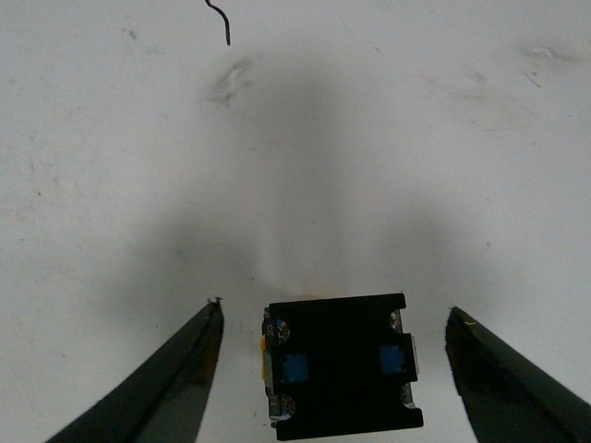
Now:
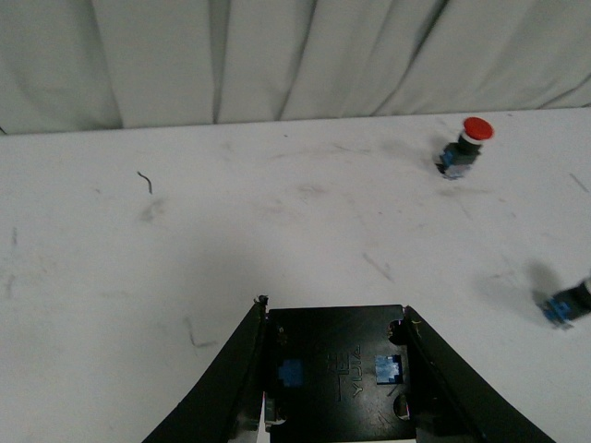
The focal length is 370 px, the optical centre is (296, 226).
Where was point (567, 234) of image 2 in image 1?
out of view
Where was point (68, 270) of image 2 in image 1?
[77, 196]
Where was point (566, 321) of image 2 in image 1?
out of view
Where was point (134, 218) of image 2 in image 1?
[196, 95]
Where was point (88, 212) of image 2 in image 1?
[113, 78]
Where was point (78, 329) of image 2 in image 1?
[93, 320]
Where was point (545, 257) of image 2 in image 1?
out of view
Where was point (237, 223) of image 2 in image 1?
[395, 120]
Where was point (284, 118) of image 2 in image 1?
out of view
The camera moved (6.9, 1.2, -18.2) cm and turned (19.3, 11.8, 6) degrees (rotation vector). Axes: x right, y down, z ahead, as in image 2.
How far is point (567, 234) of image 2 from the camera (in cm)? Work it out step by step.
Same point in image 1: out of view, so can't triangulate
Estimated depth ≈ 45.7 cm
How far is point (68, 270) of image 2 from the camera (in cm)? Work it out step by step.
Same point in image 1: (77, 196)
Lens distortion: small
Without the rotation = (77, 196) rotated by (-19.3, -11.8, -6) degrees = (-52, 362)
Disparity in x = -52 - 68 = -120 px
Pixels from centre = -52 - 296 = -348 px
Depth = (focal length × move right - pixels from centre × move ahead) / disparity = (370 × 6.9 - (-348) × (-18.2)) / (-120) = (2553 - 6333.6) / (-120) = -3780.6 / (-120) = 31.5 cm
